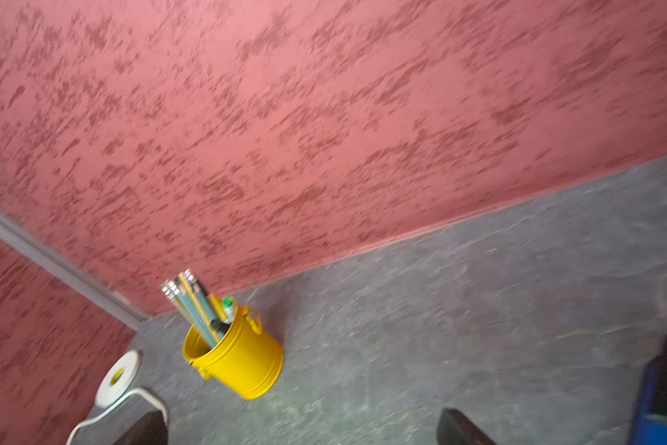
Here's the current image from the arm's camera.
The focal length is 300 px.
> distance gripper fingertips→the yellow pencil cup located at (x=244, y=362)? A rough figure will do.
Approximately 33 centimetres.
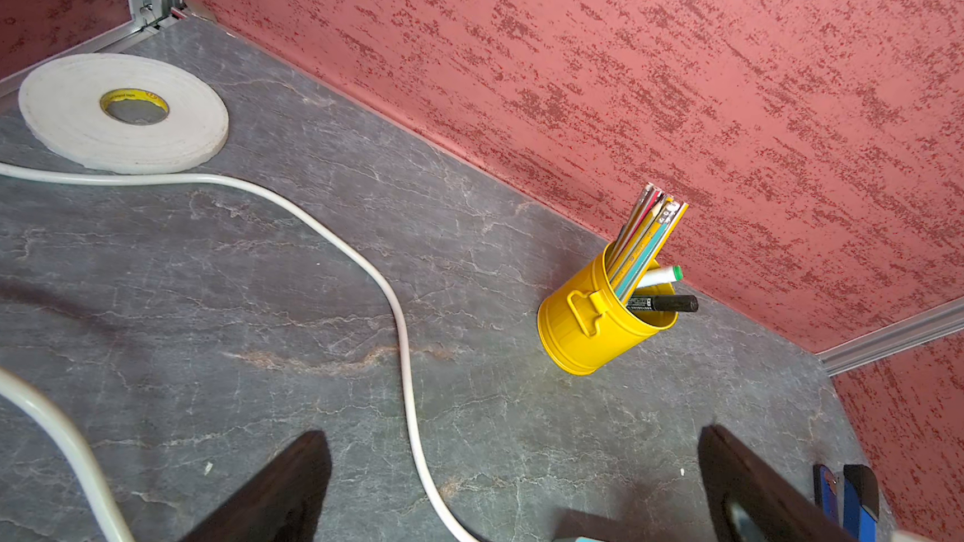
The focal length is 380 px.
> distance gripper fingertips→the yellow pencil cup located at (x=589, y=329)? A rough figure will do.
Approximately 28 centimetres.
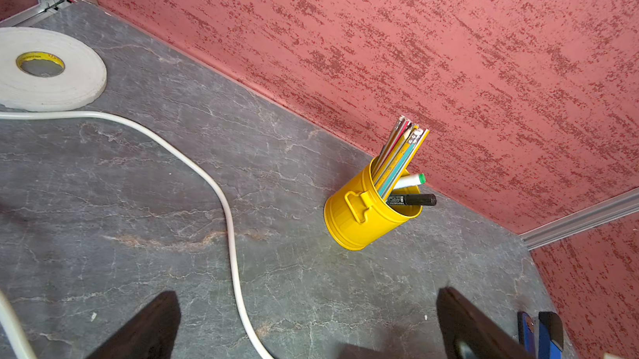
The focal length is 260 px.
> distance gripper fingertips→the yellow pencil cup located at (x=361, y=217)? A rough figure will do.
Approximately 27 centimetres.
